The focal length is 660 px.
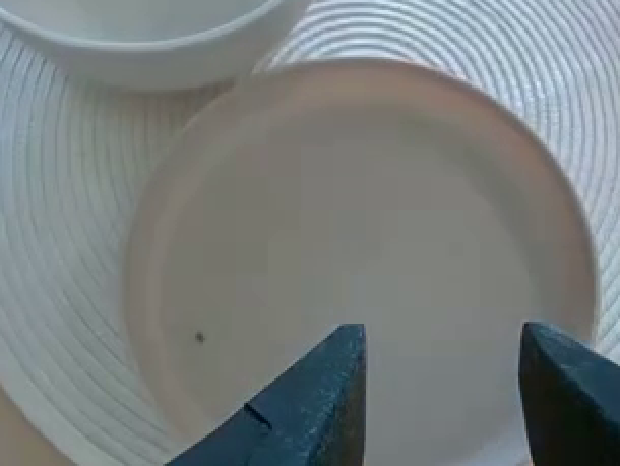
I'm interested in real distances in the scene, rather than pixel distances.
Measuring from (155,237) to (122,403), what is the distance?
0.068 meters

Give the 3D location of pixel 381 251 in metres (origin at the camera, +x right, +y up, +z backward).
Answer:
(0.031, -0.008, -0.279)

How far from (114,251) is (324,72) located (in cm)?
11.5

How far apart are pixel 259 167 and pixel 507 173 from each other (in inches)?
4.29

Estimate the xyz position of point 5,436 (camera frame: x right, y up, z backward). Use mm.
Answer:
(-113, -76, -260)

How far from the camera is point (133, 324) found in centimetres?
27.0

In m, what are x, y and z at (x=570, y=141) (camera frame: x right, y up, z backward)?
(0.120, 0.042, -0.295)

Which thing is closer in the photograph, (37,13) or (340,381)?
(340,381)

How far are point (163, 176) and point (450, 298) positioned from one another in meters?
0.129

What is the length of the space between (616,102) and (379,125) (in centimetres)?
11.5

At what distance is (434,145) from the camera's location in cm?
29.5

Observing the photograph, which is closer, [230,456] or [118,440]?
[230,456]

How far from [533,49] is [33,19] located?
22.2 centimetres

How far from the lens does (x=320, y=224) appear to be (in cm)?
28.4

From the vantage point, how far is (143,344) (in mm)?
268

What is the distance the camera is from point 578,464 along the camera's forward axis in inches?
3.05

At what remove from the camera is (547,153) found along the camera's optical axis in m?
0.270

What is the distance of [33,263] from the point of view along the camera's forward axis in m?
0.282

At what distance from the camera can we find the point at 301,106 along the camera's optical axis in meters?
0.298

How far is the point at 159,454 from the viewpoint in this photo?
255 mm

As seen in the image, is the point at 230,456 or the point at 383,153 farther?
the point at 383,153
